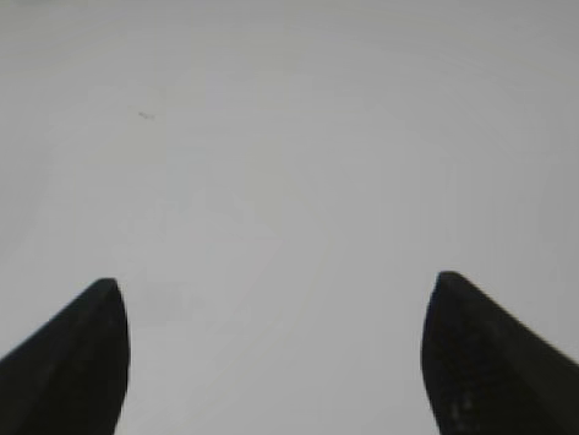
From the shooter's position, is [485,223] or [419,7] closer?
[485,223]

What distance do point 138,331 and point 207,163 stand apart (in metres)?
0.131

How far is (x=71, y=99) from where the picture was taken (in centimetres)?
44.7

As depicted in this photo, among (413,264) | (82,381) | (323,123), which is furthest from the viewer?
(323,123)

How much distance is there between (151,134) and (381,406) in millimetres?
243

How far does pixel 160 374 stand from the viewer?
0.322 meters

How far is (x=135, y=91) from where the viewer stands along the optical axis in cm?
45.6

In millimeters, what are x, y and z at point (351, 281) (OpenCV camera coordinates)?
(38, 38, 364)

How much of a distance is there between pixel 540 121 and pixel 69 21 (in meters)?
0.389

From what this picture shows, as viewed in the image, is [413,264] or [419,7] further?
[419,7]

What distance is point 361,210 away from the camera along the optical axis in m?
0.398

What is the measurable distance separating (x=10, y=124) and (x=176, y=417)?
250mm

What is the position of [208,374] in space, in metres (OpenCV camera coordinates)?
(-0.043, 0.084, 0.323)

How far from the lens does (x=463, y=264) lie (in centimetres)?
37.6

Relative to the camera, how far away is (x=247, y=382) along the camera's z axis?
0.322m

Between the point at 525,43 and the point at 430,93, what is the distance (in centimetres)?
11.4

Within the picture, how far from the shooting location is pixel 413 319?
0.351 metres

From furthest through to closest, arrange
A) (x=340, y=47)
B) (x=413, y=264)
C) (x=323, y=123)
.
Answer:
(x=340, y=47) > (x=323, y=123) > (x=413, y=264)

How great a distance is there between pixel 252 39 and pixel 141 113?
12.2cm

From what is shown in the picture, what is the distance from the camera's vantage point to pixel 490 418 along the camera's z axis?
95mm

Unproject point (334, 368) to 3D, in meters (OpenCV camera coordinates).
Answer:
(0.025, 0.082, 0.330)

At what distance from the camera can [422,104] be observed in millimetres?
464
